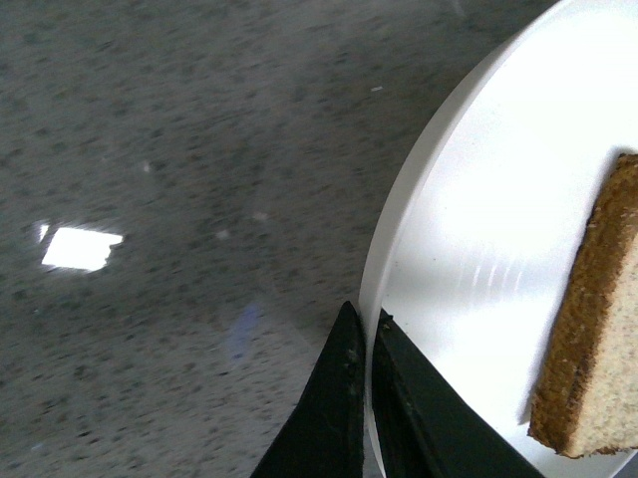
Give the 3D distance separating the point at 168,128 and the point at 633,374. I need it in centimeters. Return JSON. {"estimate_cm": 18.4}
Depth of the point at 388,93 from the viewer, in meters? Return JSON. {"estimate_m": 0.141}
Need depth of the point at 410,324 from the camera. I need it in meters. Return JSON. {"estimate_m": 0.115}
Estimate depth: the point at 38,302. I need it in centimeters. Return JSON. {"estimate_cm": 11.1}
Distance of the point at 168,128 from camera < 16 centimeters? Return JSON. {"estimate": true}
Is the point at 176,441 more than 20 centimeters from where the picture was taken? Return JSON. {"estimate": false}
